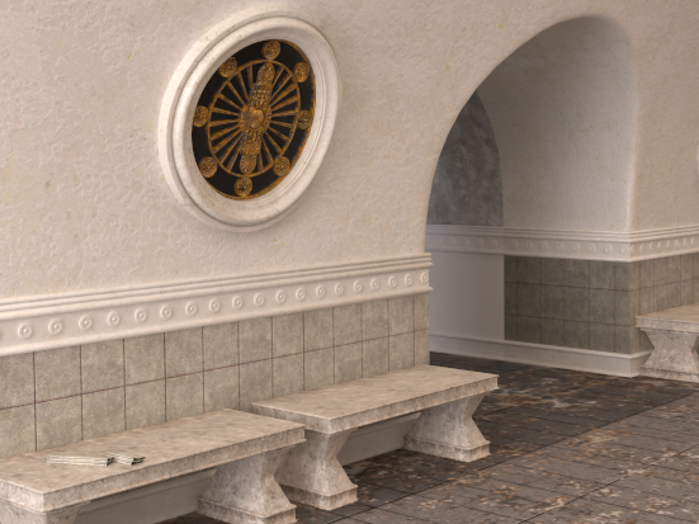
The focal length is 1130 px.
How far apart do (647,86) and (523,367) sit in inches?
107

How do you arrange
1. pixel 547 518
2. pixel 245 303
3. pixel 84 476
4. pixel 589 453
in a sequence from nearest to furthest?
pixel 84 476, pixel 547 518, pixel 245 303, pixel 589 453

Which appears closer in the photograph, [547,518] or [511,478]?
[547,518]

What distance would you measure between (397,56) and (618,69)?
9.18 ft

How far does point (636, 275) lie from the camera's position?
31.0 feet

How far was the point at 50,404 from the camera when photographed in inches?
212

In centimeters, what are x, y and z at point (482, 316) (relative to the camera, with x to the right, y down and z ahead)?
(124, 51, 1046)

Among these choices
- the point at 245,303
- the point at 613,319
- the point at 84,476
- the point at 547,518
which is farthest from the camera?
the point at 613,319

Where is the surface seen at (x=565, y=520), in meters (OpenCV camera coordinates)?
(1.10, 1.31, 5.74)

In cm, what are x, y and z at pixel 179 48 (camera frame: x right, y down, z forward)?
(-83, -104, 549)

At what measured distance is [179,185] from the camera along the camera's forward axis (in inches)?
225

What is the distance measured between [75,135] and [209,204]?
85 cm

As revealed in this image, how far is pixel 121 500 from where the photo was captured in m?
5.68

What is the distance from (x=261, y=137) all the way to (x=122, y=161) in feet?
2.86

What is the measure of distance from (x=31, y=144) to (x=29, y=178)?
159 mm

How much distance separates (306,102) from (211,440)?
6.76ft

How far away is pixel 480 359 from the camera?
10.4 m

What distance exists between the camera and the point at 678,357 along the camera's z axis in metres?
9.30

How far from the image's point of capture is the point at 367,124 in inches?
264

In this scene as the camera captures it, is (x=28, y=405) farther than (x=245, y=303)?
No

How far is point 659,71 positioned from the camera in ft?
29.2

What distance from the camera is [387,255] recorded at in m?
7.10

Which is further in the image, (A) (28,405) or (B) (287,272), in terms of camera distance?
(B) (287,272)
